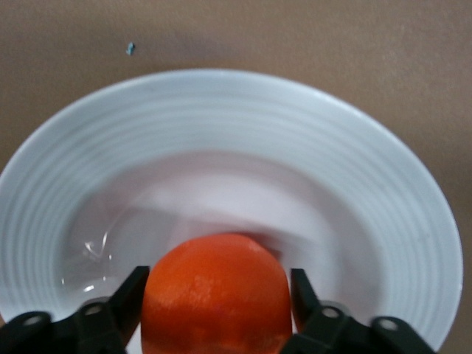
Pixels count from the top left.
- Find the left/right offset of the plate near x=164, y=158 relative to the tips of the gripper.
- Left by 2.3 cm.
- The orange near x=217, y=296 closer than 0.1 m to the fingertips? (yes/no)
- Yes.
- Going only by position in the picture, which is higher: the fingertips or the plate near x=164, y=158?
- The plate near x=164, y=158.
